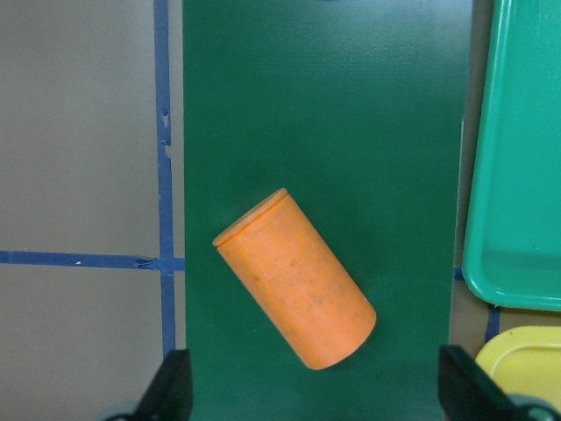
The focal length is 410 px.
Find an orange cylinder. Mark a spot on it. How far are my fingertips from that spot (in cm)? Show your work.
Where the fingertips would meet: pixel (312, 357), depth ≈ 16.0 cm
Orange cylinder: pixel (298, 281), depth ≈ 18.8 cm
Forward = object depth - fingertip depth = 18.8 - 16.0 = 2.8 cm
Right of the fingertips ≈ -0.4 cm
Down from the fingertips ≈ -2.5 cm
Straight-line distance = √(forward² + right² + down²) = √(2.8² + (-0.4)² + (-2.5)²) = 3.8 cm
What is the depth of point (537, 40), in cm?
26.8
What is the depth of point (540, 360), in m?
0.29
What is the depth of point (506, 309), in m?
0.29
